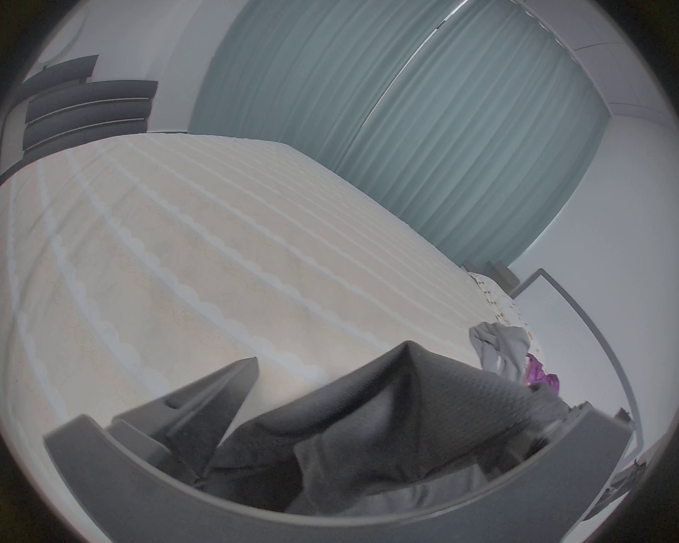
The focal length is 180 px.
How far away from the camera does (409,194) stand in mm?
1243

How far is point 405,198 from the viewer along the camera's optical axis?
1268 mm

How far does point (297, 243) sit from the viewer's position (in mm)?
291

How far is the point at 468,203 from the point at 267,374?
1578mm

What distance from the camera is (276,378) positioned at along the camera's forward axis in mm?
137

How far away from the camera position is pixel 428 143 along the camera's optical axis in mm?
1025

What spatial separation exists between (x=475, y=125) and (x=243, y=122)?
1.783m

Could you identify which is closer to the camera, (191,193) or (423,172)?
(191,193)

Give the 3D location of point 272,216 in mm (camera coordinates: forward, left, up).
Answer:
(307, 117, 97)

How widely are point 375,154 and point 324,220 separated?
107.1cm

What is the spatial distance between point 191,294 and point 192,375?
0.075m

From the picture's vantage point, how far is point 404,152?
1.100 meters

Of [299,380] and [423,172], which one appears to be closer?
[299,380]

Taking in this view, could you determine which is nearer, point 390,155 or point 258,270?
point 258,270

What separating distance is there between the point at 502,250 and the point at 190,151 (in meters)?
2.015

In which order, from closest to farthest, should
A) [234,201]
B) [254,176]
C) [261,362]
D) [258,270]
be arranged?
[261,362] → [258,270] → [234,201] → [254,176]

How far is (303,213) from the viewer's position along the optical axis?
14.92 inches

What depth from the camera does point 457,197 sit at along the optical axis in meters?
1.159

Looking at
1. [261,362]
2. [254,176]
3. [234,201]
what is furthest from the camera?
[254,176]

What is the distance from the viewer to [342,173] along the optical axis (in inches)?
49.98

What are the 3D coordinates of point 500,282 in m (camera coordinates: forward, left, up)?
(1.214, -1.346, -0.090)

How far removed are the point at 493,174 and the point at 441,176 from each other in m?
0.420

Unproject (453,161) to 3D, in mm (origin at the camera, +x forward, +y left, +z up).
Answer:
(1037, -809, 778)
